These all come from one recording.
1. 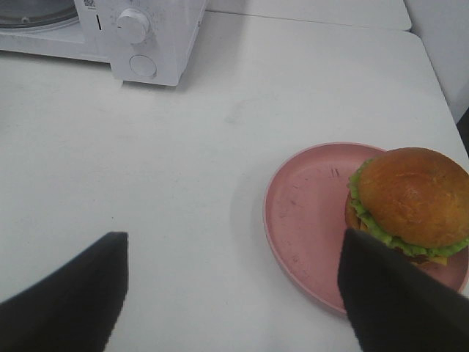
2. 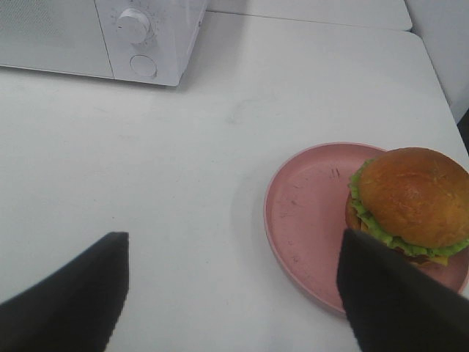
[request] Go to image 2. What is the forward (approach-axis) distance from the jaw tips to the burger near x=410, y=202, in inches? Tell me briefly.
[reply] Around 7.1 inches forward.
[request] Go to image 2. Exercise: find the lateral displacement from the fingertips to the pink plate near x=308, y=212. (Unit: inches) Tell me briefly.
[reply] Just about 3.5 inches right.
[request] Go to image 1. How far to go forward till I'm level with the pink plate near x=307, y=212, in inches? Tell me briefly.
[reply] 10.2 inches more.
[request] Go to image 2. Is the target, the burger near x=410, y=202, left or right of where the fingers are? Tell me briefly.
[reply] Easy: right.
